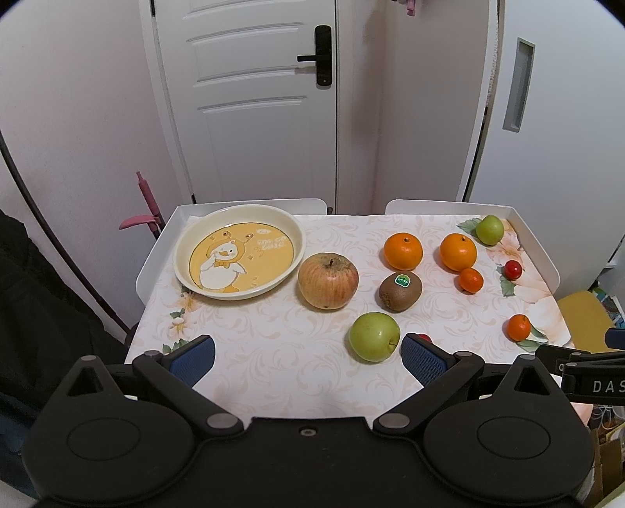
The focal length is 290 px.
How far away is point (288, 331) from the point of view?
34.8cm

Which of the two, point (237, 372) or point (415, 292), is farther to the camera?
point (415, 292)

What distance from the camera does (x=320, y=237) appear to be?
46.4cm

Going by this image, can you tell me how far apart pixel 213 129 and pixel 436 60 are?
101.2cm

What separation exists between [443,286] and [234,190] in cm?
127.1

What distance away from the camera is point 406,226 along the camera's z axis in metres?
0.483

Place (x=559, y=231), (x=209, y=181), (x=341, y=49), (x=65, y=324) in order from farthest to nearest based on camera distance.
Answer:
(x=209, y=181)
(x=341, y=49)
(x=559, y=231)
(x=65, y=324)

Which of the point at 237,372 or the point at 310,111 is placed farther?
the point at 310,111

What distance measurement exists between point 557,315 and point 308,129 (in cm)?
118.2

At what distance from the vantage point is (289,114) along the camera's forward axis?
114.4cm

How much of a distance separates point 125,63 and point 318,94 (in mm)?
825

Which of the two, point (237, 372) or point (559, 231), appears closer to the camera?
point (237, 372)

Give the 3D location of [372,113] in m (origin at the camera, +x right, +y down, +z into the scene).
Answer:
(0.275, -0.696, 1.130)

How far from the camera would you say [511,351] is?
1.005 feet

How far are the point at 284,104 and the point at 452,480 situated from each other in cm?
131.7

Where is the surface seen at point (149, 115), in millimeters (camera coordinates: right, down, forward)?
(-706, -687, 1008)

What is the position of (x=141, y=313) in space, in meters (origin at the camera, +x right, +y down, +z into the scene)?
(-0.689, 0.172, 1.042)

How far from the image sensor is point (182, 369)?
0.110 metres

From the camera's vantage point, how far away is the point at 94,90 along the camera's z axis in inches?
24.65

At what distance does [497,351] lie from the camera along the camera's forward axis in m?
0.309

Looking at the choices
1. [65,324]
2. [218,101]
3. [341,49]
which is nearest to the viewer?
[65,324]

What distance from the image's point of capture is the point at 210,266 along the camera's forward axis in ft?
1.375

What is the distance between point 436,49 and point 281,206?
21.27 inches
